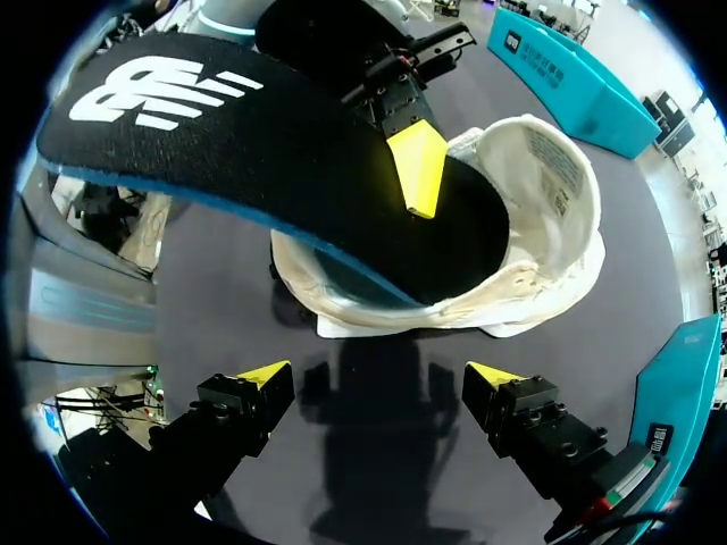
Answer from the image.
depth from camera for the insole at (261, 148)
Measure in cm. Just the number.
4.7
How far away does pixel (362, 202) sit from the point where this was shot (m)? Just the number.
0.073
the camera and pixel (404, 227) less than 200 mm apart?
yes
